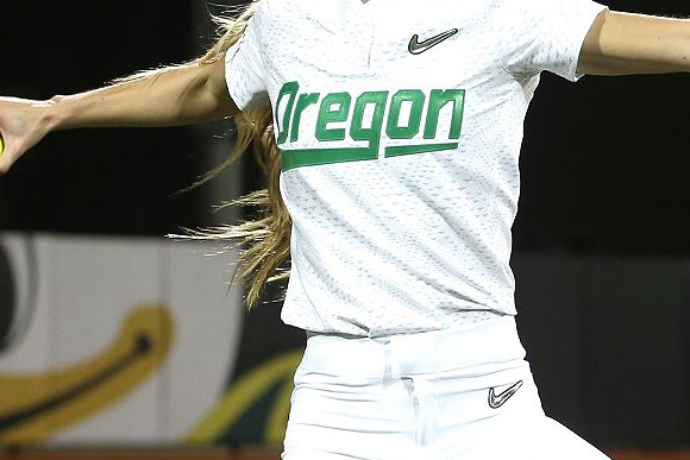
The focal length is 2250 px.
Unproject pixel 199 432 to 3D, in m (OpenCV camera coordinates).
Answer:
(-1.00, 1.39, 15.66)

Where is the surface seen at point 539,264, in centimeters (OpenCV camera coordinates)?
(145, 26, 1673)

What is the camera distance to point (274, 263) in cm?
481

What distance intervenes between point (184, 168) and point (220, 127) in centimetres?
1098

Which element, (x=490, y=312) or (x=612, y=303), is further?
(x=612, y=303)

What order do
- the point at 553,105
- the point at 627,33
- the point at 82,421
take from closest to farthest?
the point at 627,33
the point at 82,421
the point at 553,105

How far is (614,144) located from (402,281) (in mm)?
19918

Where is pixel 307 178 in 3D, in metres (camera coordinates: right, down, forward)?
(-0.07, -0.10, 4.27)

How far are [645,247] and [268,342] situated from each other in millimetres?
9373

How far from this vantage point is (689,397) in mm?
17335

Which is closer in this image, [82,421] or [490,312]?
[490,312]

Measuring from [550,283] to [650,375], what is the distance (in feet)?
3.72

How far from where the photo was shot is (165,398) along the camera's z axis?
15.6 meters

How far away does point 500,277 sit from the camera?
4242mm

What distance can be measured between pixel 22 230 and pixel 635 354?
17880mm

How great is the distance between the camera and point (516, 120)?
427 centimetres

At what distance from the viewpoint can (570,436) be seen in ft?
14.0

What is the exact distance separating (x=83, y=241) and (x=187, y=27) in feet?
60.5

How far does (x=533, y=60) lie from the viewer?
4.15m

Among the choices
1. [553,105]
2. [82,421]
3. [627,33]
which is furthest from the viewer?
[553,105]

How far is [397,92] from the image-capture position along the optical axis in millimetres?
4167

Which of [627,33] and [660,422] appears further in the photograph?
[660,422]

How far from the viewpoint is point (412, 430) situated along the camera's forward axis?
4135mm
